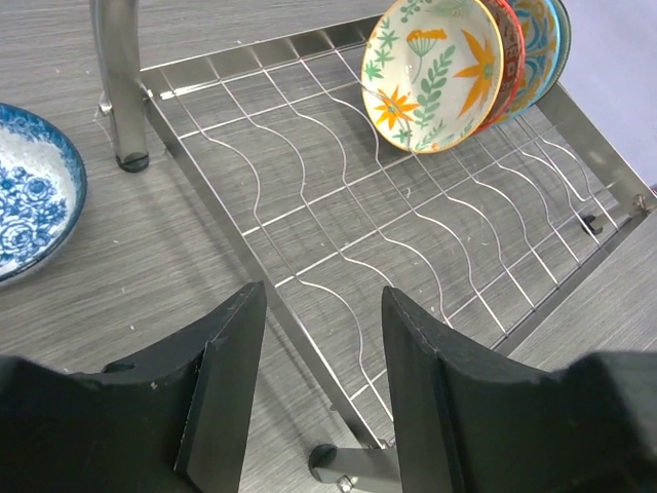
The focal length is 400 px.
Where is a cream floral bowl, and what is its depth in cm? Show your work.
Pixel: (434, 53)
Endpoints: (361, 76), (501, 76)
Apparent size = 501 - 361 = 140 px
Physical size ~ 11.4 cm
Distance from the camera = focal length * physical size / apparent size = 400 * 11.4 / 140 = 32.6 cm
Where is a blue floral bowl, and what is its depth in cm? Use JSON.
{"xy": [42, 168], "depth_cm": 25.9}
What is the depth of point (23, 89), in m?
0.303
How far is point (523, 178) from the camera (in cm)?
44.2
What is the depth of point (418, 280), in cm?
34.6
